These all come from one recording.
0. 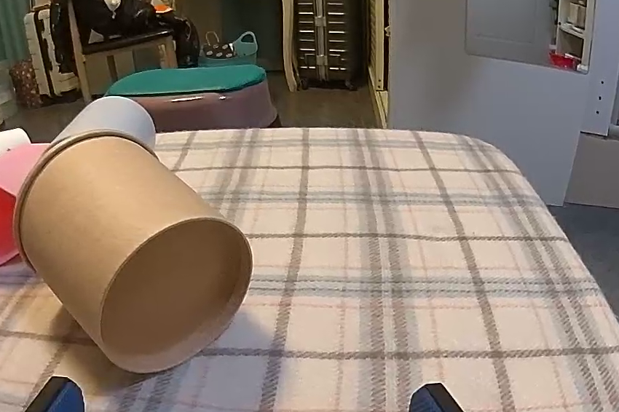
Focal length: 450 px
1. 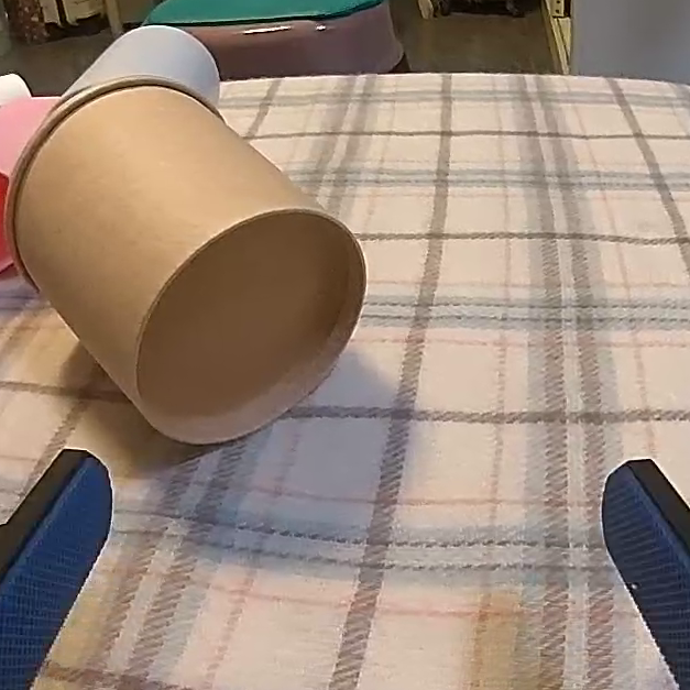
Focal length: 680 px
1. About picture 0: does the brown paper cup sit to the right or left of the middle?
Left
